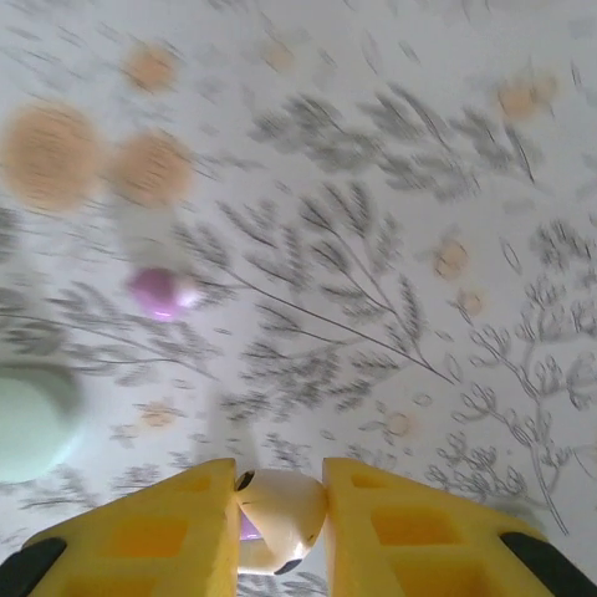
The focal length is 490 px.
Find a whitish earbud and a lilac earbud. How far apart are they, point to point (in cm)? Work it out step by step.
Whitish earbud: pixel (280, 515), depth ≈ 8.6 cm
Lilac earbud: pixel (157, 294), depth ≈ 17.9 cm
Offset across the image ≈ 6.0 cm
Depth offset = 17.9 - 8.6 = 9.3 cm
Total distance = √(offset across the image² + depth offset²) = √(6.0² + 9.3²) = 11.1 cm
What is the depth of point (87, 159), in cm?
19.0
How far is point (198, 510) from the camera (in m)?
0.071
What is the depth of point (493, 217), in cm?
18.2
